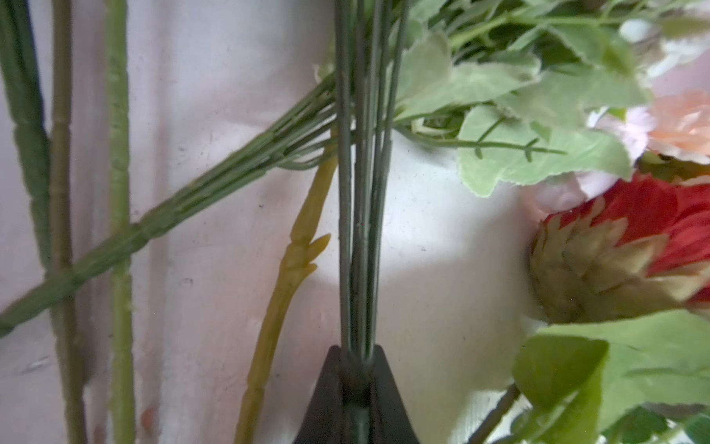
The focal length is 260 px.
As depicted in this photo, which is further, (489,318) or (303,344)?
(489,318)

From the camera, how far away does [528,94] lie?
0.08 m

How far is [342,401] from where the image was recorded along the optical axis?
72mm

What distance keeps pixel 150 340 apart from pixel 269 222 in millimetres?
52

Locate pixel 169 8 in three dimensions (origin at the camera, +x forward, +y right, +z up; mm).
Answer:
(95, -69, 74)

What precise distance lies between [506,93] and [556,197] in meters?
0.07

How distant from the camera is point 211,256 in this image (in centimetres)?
9.4

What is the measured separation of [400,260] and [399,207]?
0.074 feet

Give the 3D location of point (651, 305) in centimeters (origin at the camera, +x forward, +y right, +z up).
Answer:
(8.9, 10.0, -2.6)

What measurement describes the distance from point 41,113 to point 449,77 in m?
0.11

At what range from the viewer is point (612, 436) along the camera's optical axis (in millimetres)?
116

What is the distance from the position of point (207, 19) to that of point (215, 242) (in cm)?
8.1

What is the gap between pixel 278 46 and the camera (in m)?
0.11

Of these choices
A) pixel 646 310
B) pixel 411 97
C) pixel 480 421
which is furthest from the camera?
pixel 480 421

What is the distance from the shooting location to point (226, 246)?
0.10m

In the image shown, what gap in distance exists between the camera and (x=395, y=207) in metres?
0.12

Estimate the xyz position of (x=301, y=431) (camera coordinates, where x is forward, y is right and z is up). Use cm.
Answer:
(6.2, -1.2, -4.5)

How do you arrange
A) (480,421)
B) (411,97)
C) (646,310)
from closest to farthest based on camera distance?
1. (411,97)
2. (646,310)
3. (480,421)

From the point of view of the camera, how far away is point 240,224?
0.10m

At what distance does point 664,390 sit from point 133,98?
21.6 cm

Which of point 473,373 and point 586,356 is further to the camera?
point 473,373

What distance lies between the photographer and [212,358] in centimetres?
9.2

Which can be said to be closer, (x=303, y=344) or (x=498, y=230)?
(x=303, y=344)
